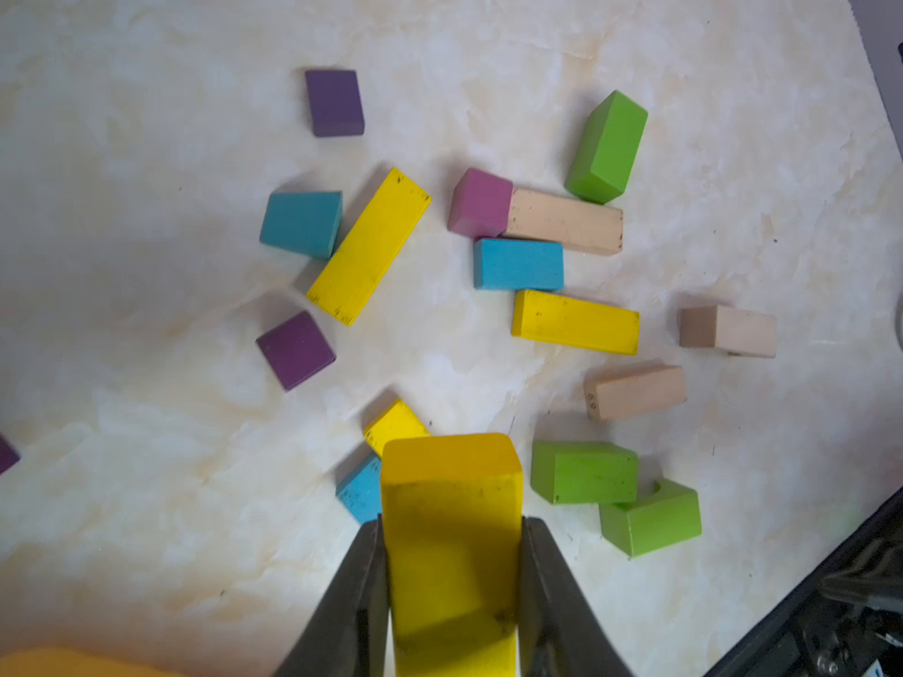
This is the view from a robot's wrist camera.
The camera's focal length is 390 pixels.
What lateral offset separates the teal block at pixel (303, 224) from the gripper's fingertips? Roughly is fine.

left: 77 millimeters

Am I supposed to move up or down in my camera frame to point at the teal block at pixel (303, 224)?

up

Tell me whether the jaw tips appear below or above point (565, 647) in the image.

above

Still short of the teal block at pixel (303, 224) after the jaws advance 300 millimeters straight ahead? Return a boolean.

false

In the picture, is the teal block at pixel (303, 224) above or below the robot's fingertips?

above

